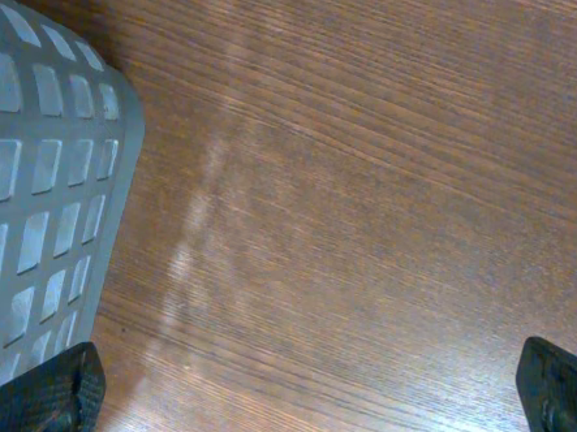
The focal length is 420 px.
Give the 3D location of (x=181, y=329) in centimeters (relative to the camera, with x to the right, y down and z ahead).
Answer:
(-7.3, 7.8, 29.4)

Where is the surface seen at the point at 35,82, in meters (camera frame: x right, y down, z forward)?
(-0.096, -0.051, 0.166)

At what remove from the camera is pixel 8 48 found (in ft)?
0.511

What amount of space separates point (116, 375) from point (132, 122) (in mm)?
184

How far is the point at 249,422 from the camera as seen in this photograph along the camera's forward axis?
0.294 metres

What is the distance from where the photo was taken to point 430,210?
9.56 inches

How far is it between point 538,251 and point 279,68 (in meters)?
0.184

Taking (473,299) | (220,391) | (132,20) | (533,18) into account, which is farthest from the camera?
(220,391)

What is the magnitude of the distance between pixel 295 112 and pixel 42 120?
0.132m

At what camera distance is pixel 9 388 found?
0.073 meters

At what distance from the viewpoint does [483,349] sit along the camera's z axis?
9.78 inches

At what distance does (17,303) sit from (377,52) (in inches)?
8.62

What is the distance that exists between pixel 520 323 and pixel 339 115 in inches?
6.41

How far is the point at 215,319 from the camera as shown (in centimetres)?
28.7

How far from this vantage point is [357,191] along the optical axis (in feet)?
0.823

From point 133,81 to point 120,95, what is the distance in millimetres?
42

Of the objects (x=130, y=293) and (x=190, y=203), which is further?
(x=130, y=293)

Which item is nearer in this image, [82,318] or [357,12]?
[357,12]

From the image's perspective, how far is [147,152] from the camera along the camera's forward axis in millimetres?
278

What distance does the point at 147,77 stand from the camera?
0.885 feet

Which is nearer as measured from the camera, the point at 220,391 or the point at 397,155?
the point at 397,155

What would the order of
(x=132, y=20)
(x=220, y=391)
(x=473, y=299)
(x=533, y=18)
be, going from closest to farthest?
(x=533, y=18), (x=473, y=299), (x=132, y=20), (x=220, y=391)

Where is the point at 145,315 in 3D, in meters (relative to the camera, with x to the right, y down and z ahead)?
(-0.099, 0.069, 0.299)
